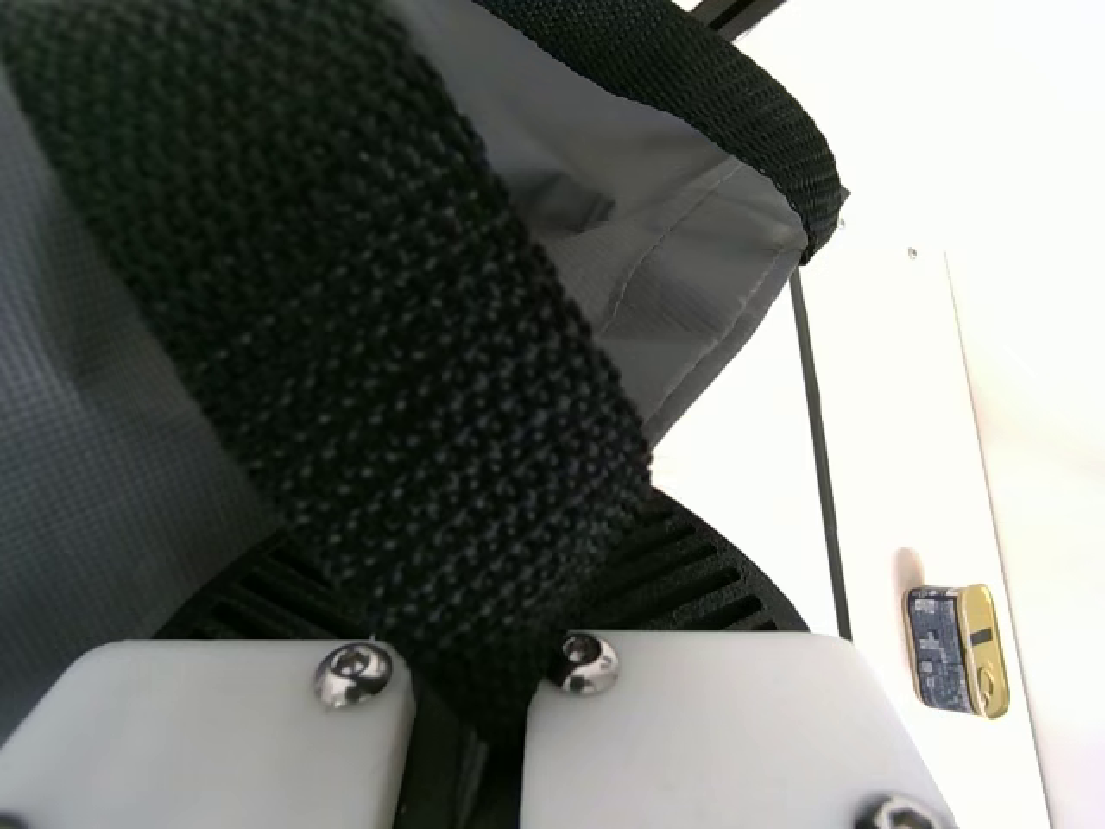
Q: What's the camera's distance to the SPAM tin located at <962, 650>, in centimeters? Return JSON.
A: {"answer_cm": 49.5}
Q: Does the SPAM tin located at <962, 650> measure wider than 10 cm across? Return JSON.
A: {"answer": false}
